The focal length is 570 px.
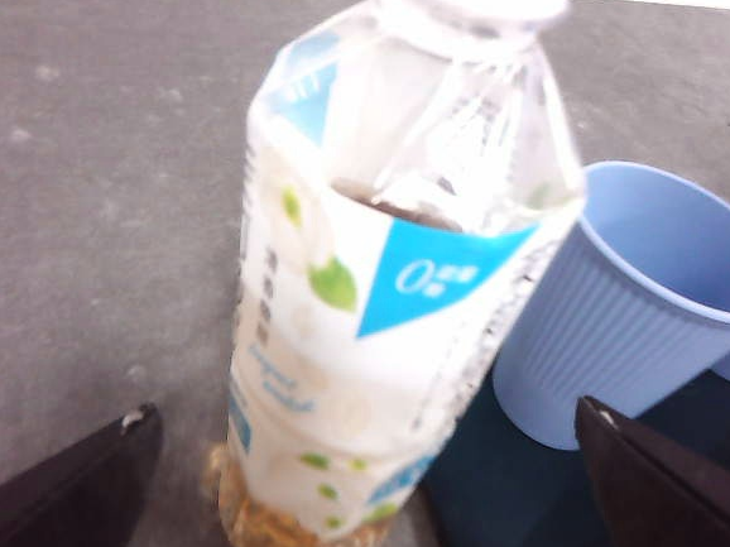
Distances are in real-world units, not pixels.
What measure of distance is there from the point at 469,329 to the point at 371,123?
0.137ft

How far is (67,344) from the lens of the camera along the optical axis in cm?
25.3

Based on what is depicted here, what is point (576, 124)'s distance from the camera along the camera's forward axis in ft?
1.650

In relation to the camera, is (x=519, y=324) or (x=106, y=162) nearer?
(x=519, y=324)

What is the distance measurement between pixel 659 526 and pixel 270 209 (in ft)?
0.268

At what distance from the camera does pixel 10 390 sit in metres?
0.233

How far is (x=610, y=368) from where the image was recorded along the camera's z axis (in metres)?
0.211

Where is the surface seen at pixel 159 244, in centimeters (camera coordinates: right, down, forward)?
(-10.8, -1.5, 30.5)

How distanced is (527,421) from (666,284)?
8.6 cm

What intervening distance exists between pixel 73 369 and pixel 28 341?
0.025 metres

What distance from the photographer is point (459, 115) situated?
0.093 meters

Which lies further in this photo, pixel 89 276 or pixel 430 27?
pixel 89 276

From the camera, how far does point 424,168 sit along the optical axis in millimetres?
94

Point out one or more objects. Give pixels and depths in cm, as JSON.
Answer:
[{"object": "bottle", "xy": [374, 292], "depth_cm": 9.8}]

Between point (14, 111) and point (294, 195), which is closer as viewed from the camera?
point (294, 195)

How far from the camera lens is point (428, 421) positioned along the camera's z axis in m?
0.129

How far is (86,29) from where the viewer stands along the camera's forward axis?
1.446ft

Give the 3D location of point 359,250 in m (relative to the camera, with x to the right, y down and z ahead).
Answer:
(-0.001, -0.004, 0.092)
